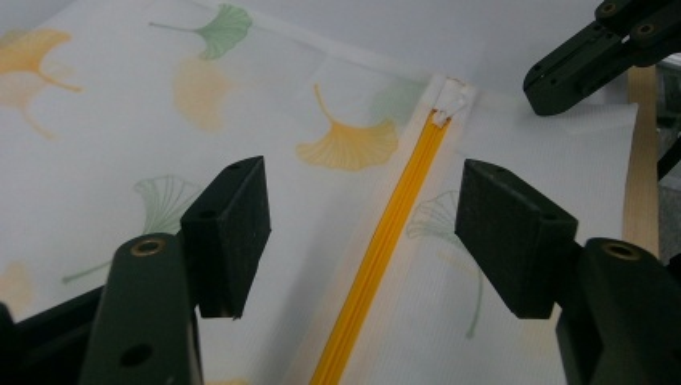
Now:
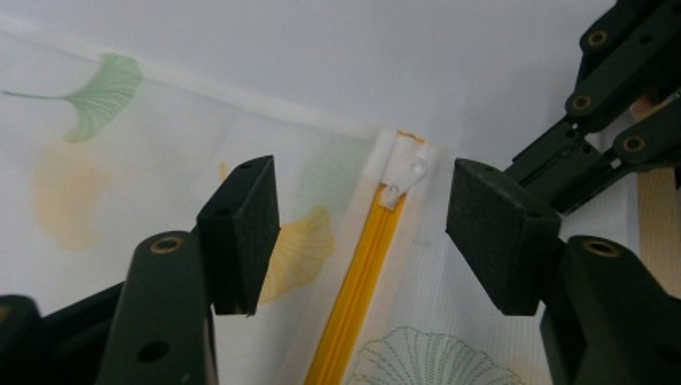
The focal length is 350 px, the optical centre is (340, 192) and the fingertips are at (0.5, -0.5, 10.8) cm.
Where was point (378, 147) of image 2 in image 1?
[431, 85]
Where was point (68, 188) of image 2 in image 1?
[201, 89]
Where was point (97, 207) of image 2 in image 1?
[223, 104]
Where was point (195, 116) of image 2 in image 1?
[293, 53]
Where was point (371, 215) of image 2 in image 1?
[425, 130]
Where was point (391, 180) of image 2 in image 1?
[440, 107]
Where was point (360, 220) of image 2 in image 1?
[416, 134]
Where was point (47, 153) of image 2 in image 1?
[185, 65]
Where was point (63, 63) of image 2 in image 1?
[192, 7]
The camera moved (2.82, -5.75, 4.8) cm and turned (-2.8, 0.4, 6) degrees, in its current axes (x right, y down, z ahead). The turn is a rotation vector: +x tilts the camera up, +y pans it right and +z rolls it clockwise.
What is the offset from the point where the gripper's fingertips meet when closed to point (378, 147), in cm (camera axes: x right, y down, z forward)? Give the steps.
In image 1: (431, 85)
Lens distortion: small
With the camera's turn undone = (431, 85) rotated by (2.8, -0.4, -6) degrees = (417, 57)
Disparity in y = 57 − 147 = -90 px
Pixels from centre = 57 − 192 = -135 px
Depth = (focal length × move down − pixels from centre × move ahead) ÷ disparity = (350 × (-5.75) − (-135) × 4.8) ÷ (-90) = (-2012.5 − (-648)) ÷ (-90) = -1364.5 ÷ (-90) = 15.2 cm
Right of the camera = (x − centre x) × depth ÷ focal length = (378 − 340) × 15.2 ÷ 350 = 1.7 cm
Down from the camera = (y − centre y) × depth ÷ focal length = (147 − 192) × 15.2 ÷ 350 = -2.0 cm
Offset = (right, down, depth) − fingertips = (1.7, -2.0, 15.2) − (0.5, -0.5, 10.8) = (1.2, -1.5, 4.4) cm
Between the fingers? no
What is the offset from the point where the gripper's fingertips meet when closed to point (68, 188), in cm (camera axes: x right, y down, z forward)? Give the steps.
In image 1: (201, 89)
Lens distortion: small
With the camera's turn undone = (201, 89) rotated by (2.8, -0.4, -6) degrees = (185, 85)
Disparity in x = 185 − 68 = 117 px
Pixels from centre = 185 − 340 = -155 px
Depth = (focal length × move right − pixels from centre × move ahead) ÷ disparity = (350 × 2.82 − (-155) × 4.8) ÷ 117 = (987 − (-744)) ÷ 117 = 1731 ÷ 117 = 14.8 cm
Right of the camera ≈ -11.7 cm
Down from the camera ≈ -0.2 cm
Offset = (right, down, depth) − fingertips = (-11.7, -0.2, 14.8) − (0.5, -0.5, 10.8) = (-12.2, 0.3, 4.0) cm
Between the fingers? no
